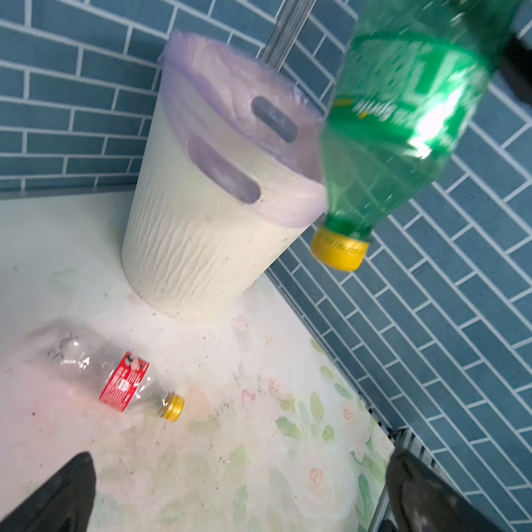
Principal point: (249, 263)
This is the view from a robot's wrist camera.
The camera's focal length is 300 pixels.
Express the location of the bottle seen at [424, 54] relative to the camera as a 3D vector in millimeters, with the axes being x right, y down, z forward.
[71, -85, 115]

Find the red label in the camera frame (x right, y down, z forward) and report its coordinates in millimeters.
[-130, 93, 348]

